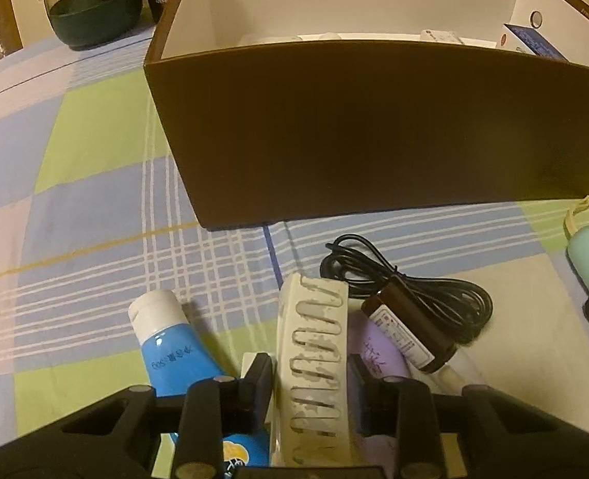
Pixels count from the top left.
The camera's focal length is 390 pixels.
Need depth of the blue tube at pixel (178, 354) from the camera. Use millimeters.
172 mm.
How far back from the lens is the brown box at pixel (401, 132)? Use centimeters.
18.3 cm.
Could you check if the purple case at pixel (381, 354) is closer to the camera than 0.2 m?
Yes.
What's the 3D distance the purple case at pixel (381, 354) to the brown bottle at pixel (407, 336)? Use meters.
0.014 m.
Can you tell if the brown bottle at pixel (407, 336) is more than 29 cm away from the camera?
No.
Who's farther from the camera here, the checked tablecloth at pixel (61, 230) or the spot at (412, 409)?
The checked tablecloth at pixel (61, 230).
